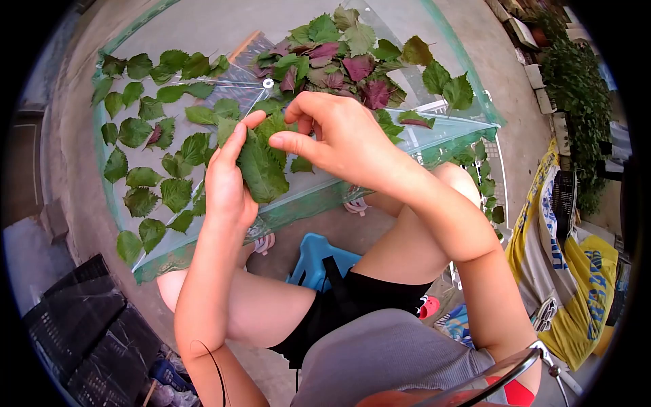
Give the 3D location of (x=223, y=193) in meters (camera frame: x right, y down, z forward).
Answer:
(-0.097, -0.014, 0.189)

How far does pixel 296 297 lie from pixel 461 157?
2.080ft

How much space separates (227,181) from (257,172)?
0.173 ft

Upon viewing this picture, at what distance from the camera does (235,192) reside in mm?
194

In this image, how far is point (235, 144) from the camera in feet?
0.647

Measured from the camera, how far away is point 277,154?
0.226m

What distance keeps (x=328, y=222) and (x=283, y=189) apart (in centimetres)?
56.2

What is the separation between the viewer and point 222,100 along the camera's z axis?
38.6 centimetres

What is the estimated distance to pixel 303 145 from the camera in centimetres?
18.9

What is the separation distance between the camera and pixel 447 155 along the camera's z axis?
1.851 feet

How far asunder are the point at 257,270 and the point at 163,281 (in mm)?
554

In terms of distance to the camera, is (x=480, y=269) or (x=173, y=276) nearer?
(x=480, y=269)

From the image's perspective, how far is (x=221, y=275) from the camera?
0.695 ft

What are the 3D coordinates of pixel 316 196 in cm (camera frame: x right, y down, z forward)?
(-0.6, -1.4, 26.1)

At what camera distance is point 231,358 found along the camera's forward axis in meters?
0.236

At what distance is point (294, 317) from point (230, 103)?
19.50 inches

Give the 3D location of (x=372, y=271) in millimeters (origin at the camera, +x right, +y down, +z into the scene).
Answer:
(110, 140, 428)

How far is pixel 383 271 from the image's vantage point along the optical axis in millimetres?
393

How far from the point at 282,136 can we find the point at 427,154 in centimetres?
19.5
